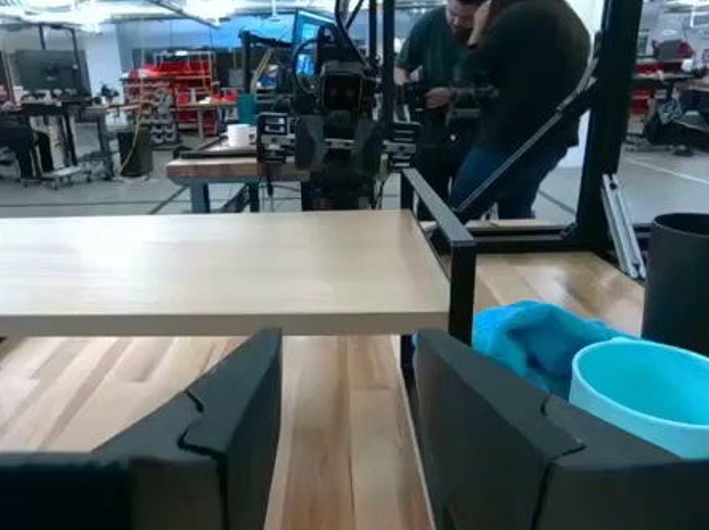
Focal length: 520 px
**If you crop this photo from the top edge downward, is the black cup the last of the two to be cut away, compared with the light turquoise mug?**
No

**Would the black cup be on the right or left hand side of a person looking over the camera's shoulder?**
Right

**With pixel columns counted from the left edge, is the centre column minus the light turquoise mug's column negative or positive?**
Negative

